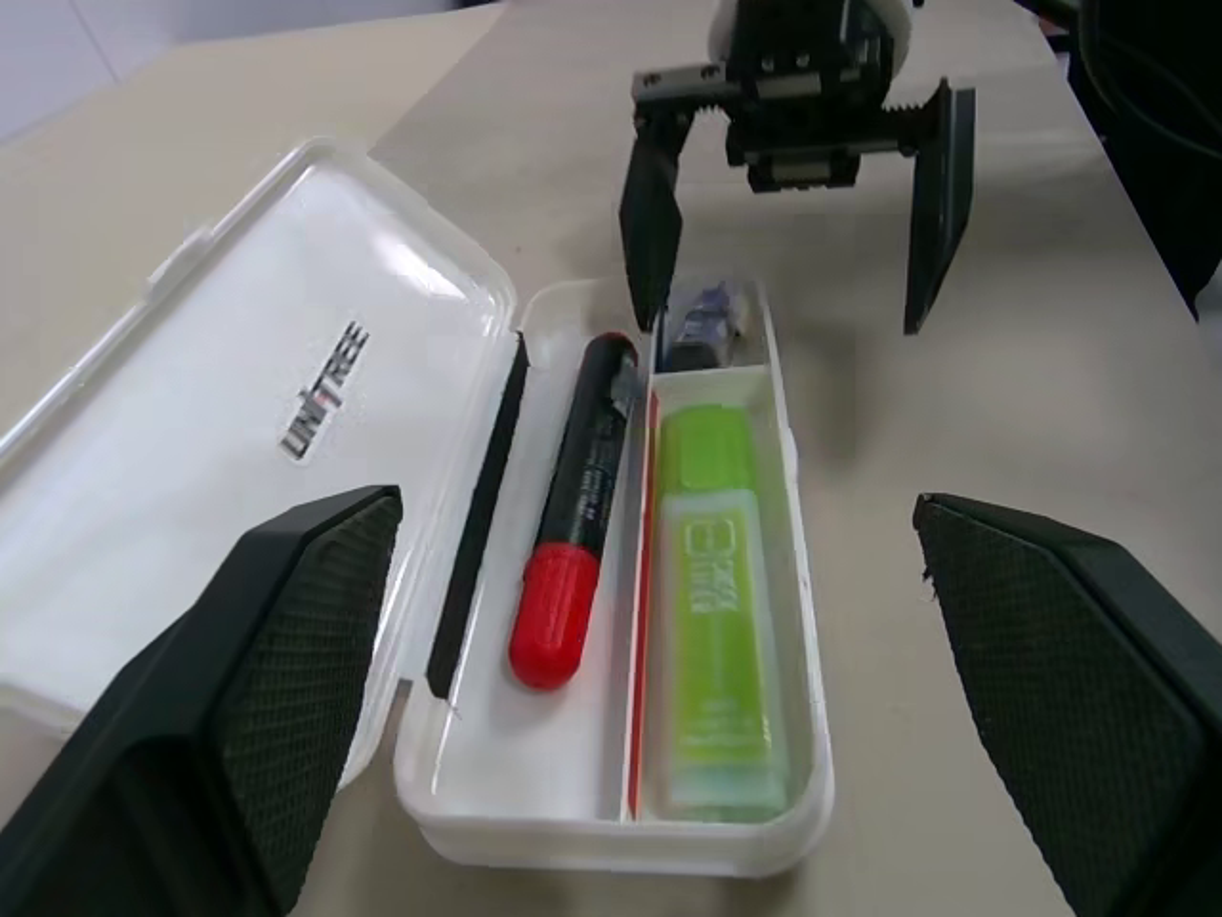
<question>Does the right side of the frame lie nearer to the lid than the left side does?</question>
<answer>no</answer>
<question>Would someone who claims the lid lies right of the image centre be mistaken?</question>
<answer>yes</answer>
